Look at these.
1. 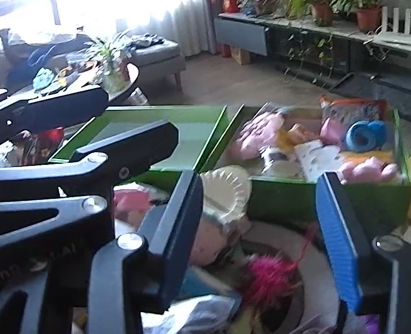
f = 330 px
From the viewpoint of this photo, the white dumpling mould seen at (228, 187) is 39.4 cm away.
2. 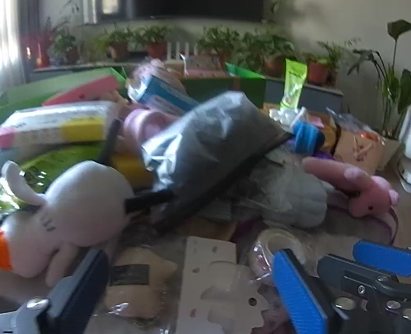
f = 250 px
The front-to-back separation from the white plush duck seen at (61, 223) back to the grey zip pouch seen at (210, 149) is 5.4 cm.
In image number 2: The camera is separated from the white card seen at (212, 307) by 14.8 cm.
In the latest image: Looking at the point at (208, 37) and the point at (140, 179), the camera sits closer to the point at (140, 179).
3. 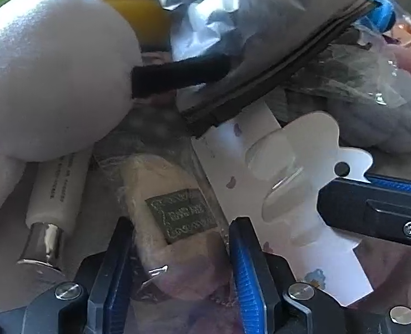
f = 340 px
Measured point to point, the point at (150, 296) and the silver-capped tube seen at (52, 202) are 4.7 cm apart.
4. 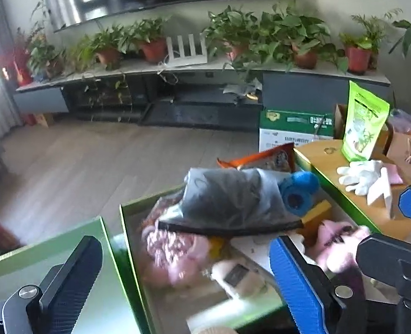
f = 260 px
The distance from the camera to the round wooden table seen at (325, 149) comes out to 66.9 cm.
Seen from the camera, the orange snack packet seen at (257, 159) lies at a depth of 33.9 cm.
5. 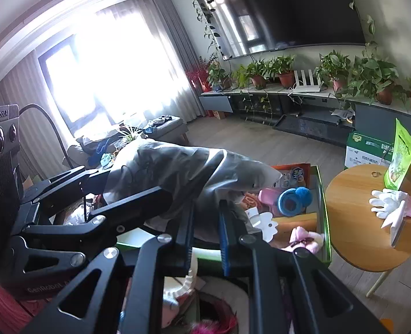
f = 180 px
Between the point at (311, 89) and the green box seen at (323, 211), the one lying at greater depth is the point at (311, 89).
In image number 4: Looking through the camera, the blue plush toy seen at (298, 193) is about 31.4 cm away.
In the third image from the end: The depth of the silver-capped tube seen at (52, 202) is 11.1 cm.
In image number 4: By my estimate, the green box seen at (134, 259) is 27.5 cm from the camera.
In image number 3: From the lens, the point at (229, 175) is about 14.2 cm away.
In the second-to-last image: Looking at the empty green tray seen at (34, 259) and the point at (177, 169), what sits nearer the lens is the empty green tray seen at (34, 259).
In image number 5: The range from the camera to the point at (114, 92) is 215.5 cm.
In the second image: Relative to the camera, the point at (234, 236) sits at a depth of 21.1 cm.
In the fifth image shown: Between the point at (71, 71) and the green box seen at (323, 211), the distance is 293.5 cm.
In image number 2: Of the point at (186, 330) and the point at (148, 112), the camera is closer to the point at (186, 330).
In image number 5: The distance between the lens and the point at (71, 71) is 169.3 cm.
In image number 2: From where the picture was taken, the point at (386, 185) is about 21.9 cm away.
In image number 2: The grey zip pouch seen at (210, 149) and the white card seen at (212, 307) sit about 11.8 cm from each other.
